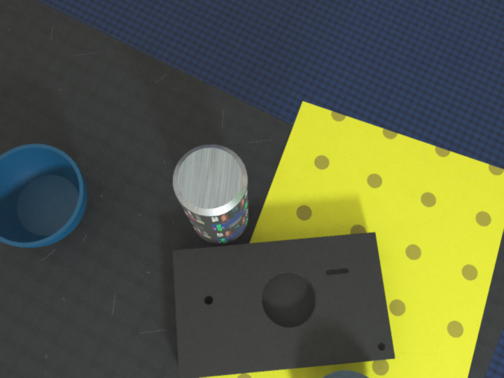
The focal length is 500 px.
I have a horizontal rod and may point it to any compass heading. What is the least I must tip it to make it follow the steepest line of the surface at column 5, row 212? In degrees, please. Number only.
63
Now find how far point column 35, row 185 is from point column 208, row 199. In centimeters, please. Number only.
22.2
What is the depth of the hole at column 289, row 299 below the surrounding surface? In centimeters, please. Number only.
1.2
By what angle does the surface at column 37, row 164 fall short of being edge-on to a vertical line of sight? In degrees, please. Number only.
23
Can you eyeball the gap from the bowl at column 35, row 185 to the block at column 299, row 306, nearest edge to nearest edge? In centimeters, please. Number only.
8.6
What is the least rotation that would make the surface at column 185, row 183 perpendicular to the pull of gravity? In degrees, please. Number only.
0
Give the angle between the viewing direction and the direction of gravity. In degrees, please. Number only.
15
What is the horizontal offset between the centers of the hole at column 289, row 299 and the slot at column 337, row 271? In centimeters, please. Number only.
4.9
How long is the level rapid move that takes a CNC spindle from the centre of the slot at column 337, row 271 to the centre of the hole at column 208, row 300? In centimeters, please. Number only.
11.6
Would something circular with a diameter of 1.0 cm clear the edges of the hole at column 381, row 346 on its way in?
No.
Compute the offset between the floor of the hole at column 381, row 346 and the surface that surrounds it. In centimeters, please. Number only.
0.4
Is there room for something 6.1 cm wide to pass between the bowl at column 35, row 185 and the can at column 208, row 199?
Yes.
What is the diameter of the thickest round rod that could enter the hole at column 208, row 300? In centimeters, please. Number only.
0.8
